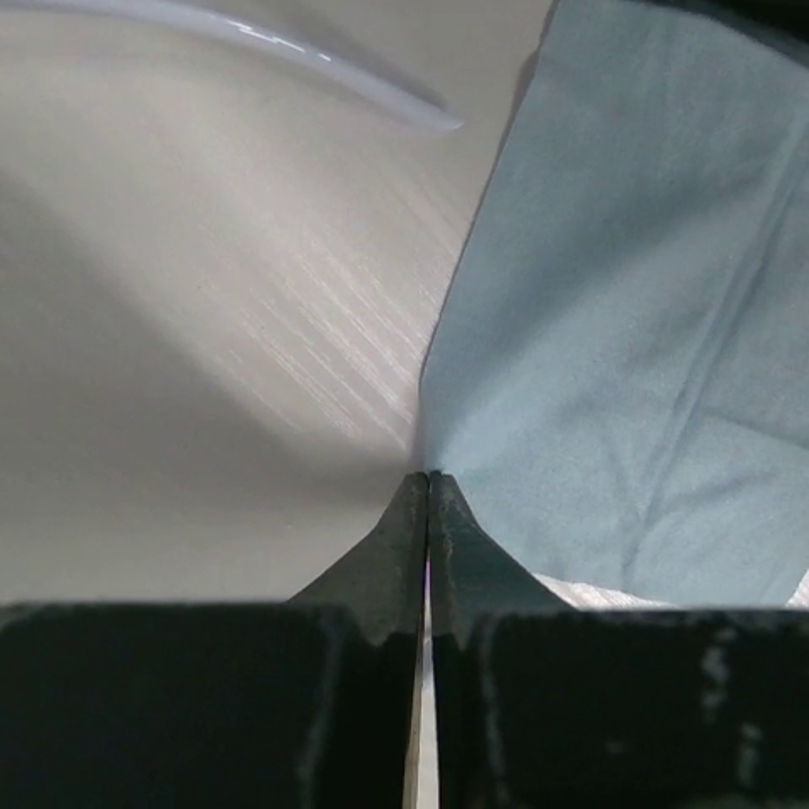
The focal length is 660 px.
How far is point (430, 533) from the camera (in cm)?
10.8
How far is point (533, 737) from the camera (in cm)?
3.1
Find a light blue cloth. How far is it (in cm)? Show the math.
Pixel: (718, 253)
Endpoints: (593, 582), (792, 61)
Span in pixels = √((792 - 593)² + (582 - 61)²) = 558 px
True span ≈ 13.2 cm
Depth = focal length × true span / span in pixels = 660 × 13.2 / 558 = 15.6 cm
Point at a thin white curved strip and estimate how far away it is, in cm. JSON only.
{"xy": [407, 105], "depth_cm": 13.0}
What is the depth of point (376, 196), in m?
0.133
